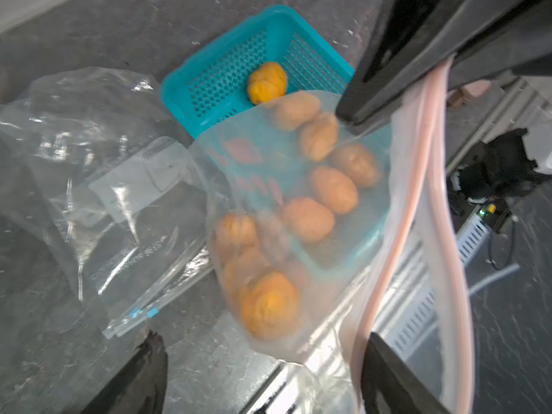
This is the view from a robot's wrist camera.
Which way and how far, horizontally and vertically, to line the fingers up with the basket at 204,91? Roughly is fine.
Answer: 0.10 m left, 0.02 m up
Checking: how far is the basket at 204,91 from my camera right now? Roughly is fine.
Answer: 0.46 m
